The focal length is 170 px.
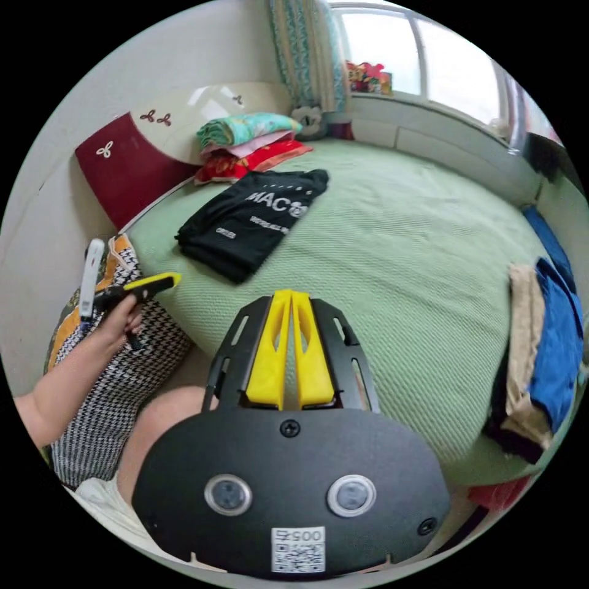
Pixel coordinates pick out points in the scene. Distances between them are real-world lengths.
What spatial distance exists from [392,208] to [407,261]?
0.200m

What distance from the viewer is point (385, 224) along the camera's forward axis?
1.176 feet

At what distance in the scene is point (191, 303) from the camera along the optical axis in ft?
1.062

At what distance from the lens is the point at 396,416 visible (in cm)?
16.4

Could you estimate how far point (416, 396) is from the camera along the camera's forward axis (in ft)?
0.558

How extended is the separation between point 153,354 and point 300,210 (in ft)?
2.518

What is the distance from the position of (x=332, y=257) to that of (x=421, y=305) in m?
0.182

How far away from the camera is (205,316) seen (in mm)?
302

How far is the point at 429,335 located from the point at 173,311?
522mm

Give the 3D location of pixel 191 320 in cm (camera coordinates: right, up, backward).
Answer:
(-21.8, -4.7, -31.5)

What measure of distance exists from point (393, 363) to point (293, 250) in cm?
27.2

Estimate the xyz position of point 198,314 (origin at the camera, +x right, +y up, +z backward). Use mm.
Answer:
(-195, -33, -309)

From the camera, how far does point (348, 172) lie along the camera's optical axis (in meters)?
0.573

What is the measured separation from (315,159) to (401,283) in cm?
87.8

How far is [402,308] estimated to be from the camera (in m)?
0.243

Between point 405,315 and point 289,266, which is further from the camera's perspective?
point 289,266

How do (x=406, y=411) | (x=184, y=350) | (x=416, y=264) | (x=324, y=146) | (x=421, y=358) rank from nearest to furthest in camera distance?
1. (x=406, y=411)
2. (x=421, y=358)
3. (x=416, y=264)
4. (x=184, y=350)
5. (x=324, y=146)

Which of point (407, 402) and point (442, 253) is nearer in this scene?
point (407, 402)

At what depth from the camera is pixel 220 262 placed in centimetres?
32.9

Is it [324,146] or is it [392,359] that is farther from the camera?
[324,146]

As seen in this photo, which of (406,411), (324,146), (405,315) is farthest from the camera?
(324,146)

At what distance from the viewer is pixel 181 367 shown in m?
0.711

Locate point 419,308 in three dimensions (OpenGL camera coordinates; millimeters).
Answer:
(202, -17, -237)
